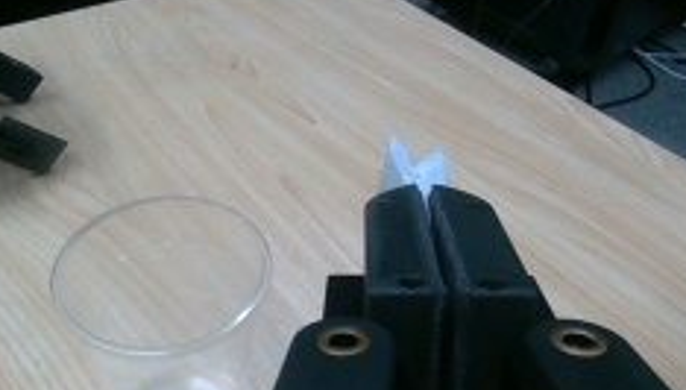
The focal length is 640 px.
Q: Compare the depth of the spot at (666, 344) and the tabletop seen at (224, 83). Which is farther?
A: tabletop seen at (224, 83)
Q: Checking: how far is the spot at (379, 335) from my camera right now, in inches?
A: 2.8
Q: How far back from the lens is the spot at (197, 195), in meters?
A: 0.379
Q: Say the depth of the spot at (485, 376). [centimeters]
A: 7.8
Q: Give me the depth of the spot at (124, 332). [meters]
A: 0.238
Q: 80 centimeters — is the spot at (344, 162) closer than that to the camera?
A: Yes
